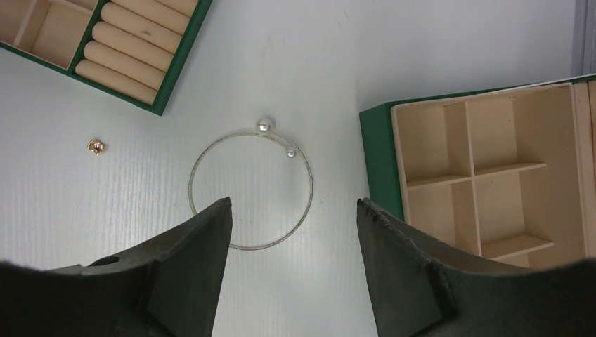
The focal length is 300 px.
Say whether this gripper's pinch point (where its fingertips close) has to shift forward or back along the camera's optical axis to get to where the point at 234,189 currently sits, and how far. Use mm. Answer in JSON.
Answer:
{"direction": "forward", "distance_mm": 126}

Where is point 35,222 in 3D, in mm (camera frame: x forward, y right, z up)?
(250, -217, -44)

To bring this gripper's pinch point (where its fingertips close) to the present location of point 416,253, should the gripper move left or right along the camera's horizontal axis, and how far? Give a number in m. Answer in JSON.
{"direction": "right", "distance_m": 0.033}

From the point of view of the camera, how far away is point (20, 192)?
24.7cm

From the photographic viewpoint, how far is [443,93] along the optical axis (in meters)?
0.305

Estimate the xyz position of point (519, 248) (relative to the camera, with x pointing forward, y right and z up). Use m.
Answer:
(0.291, 0.215, -0.077)

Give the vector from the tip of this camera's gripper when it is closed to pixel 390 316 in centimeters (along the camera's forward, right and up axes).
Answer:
(-5.3, 3.2, -3.0)

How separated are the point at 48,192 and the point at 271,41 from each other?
23.0 cm

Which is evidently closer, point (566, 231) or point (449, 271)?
point (449, 271)

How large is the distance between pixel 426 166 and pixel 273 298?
19.5cm

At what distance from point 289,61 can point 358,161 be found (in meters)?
0.114

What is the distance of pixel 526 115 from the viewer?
0.978ft

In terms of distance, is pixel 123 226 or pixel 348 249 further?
pixel 348 249

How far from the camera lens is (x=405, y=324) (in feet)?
0.274

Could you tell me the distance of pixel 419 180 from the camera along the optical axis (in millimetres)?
298

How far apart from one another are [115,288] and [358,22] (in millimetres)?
298

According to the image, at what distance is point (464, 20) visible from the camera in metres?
0.306

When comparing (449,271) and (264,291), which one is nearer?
(449,271)

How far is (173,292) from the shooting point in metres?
0.079

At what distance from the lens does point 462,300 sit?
0.054 m

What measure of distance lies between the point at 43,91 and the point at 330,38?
0.250 m

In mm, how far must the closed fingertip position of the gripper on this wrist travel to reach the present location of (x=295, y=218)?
139

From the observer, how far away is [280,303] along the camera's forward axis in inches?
11.29

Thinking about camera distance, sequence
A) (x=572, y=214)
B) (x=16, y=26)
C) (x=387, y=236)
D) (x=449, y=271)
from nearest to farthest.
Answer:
(x=449, y=271) → (x=387, y=236) → (x=16, y=26) → (x=572, y=214)

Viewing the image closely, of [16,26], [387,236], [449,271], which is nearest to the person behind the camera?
[449,271]

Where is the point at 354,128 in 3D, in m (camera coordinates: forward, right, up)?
(0.291, 0.056, 0.040)

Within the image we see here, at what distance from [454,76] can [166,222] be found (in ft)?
1.020
